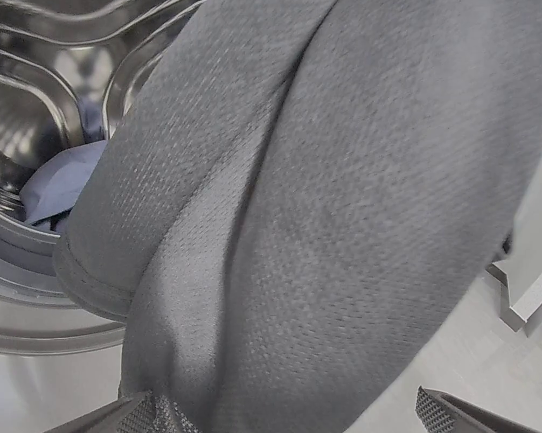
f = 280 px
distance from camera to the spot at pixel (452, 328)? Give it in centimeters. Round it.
100 cm

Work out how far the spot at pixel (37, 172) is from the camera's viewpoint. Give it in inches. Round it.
13 in

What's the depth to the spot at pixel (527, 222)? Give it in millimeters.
1855 mm

